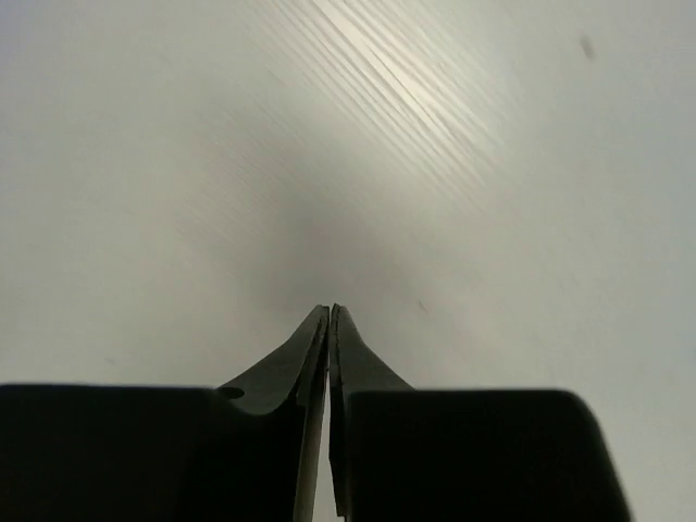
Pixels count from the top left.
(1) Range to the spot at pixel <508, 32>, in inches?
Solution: 9.9
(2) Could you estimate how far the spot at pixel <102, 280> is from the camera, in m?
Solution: 0.308
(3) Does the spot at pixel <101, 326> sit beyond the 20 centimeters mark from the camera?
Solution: yes
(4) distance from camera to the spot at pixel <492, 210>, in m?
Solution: 0.282
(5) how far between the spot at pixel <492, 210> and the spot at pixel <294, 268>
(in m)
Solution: 0.140
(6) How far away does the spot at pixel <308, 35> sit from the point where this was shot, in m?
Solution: 0.256
